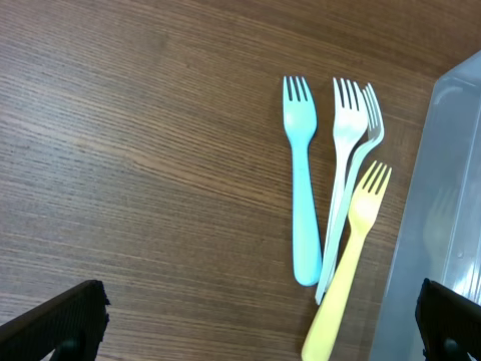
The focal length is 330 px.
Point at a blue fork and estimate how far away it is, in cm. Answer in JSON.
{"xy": [299, 109], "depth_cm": 24.2}
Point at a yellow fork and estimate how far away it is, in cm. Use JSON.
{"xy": [370, 189], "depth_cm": 25.8}
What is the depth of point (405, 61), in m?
0.280
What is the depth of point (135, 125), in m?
0.226
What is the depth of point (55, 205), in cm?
21.1
